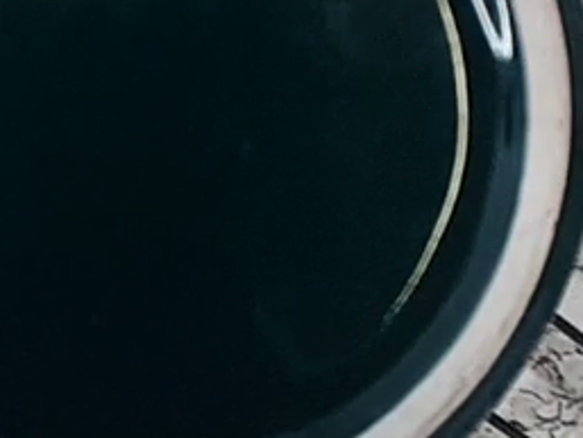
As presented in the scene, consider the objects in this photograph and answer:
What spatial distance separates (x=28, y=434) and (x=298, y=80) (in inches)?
1.34

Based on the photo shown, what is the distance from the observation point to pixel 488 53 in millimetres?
61

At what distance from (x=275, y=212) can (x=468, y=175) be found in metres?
0.016

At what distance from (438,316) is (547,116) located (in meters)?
0.018

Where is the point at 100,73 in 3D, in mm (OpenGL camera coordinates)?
(-14, 11, -56)

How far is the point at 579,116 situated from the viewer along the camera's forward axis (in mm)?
62

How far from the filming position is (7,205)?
2.21 inches

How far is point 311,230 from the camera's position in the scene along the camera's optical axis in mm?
60

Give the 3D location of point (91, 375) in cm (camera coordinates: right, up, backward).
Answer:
(-1.5, -1.2, -5.8)

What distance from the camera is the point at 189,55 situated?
2.26 inches

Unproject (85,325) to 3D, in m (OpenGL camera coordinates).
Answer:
(-0.015, -0.008, -0.058)

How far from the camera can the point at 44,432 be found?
0.186 ft

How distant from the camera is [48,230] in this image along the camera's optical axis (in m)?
0.057

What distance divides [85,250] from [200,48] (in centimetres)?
1.8

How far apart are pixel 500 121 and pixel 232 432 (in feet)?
0.104

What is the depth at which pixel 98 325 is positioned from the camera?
5.8 cm

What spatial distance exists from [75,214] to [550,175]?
3.7cm

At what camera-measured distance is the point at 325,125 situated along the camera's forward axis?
60 mm
